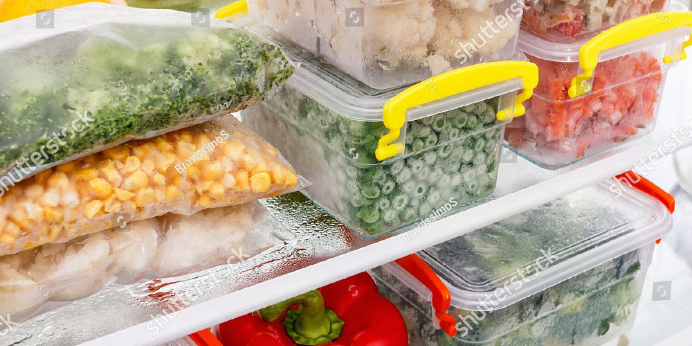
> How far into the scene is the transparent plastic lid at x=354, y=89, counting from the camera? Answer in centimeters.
The transparent plastic lid at x=354, y=89 sits about 58.3 centimeters away.
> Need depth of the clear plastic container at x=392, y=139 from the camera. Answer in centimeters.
About 57.5 centimeters.
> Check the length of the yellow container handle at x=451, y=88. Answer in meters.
About 0.097 meters.
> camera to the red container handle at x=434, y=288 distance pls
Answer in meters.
Approximately 0.662 meters.
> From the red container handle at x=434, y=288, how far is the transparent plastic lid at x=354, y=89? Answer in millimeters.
It comes to 162 millimeters.
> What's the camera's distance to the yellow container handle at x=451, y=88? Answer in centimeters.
Maybe 58.0 centimeters.
